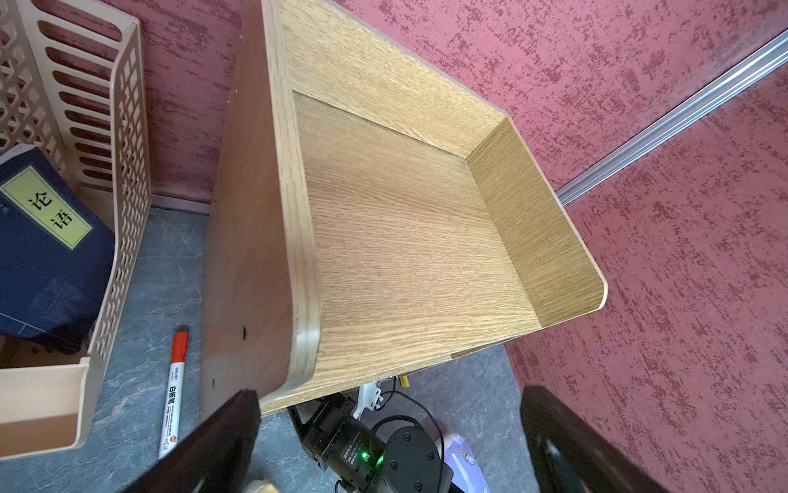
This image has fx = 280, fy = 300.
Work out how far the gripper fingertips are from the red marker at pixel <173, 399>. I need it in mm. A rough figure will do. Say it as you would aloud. Three hundred ninety-six millimetres.
